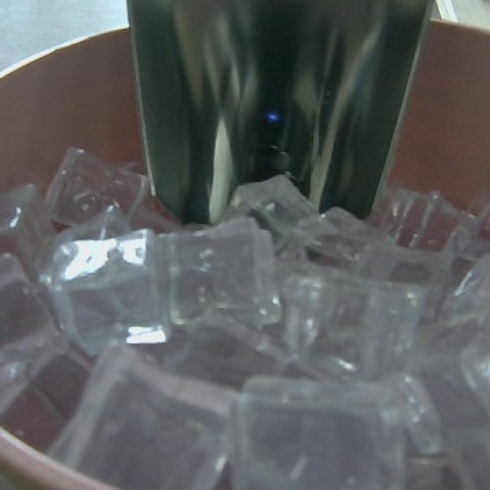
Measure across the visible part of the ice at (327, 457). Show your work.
Actual size ≈ 3.0 cm
Endpoints: (232, 457), (403, 457)
Size in the image = 403 − 232 = 171 px
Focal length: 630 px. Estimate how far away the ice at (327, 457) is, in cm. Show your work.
Depth = focal length × actual size ÷ size in the image = 630 × 3.0 ÷ 171 = 11.1 cm
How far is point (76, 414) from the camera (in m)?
0.118
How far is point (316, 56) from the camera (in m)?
0.186
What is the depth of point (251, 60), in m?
0.187
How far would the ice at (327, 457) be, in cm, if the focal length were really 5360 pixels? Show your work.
Depth = focal length × actual size ÷ size in the image = 5360 × 3.0 ÷ 171 = 94.0 cm
